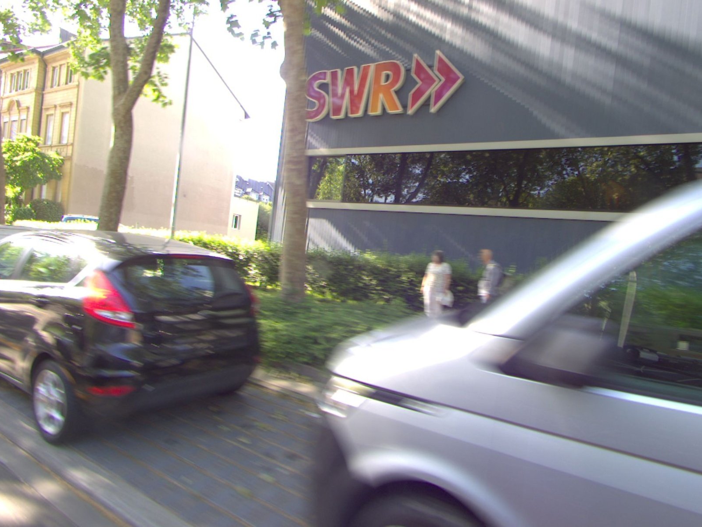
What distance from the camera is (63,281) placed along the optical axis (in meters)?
3.66

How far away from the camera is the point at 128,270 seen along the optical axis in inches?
127

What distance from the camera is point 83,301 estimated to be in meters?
3.04

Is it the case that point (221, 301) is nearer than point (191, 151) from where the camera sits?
Yes

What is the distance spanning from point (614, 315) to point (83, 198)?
32030 mm

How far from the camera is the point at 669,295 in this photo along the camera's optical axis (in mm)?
1206

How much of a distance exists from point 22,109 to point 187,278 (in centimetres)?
3473

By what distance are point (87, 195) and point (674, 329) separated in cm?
3231

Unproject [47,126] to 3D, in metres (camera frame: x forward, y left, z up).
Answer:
(29.68, 19.95, 8.63)

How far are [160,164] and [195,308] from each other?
31987 millimetres

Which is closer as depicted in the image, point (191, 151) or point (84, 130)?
point (84, 130)

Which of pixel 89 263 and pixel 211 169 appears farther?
pixel 211 169

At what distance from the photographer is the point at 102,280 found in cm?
312

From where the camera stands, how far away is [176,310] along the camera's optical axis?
124 inches

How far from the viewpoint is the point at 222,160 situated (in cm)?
3636

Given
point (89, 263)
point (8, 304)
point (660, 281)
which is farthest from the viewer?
point (8, 304)

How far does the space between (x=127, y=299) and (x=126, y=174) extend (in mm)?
7736

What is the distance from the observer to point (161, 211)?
3229 centimetres

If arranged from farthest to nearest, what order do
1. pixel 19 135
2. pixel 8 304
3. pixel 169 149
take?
pixel 169 149
pixel 19 135
pixel 8 304

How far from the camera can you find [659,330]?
127 cm

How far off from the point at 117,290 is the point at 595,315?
2953 mm

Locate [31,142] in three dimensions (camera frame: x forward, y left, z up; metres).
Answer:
(26.99, 19.06, 6.94)

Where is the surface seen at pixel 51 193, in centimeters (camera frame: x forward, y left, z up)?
(2848, 1893, 428)
